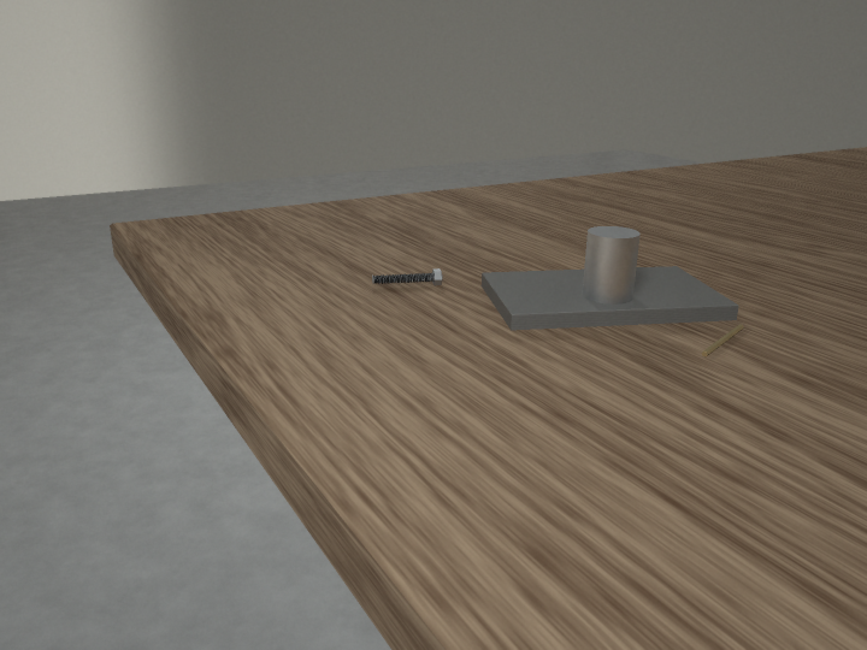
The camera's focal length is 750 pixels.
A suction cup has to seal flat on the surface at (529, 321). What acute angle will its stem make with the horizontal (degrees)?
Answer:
About 0 deg.
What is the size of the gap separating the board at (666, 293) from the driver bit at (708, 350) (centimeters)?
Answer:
About 1.2 centimetres.
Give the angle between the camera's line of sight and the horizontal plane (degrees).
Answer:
About 21 deg.
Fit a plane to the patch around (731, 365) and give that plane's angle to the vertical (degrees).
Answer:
About 90 deg.
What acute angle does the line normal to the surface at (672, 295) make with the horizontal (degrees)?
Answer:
About 90 deg.
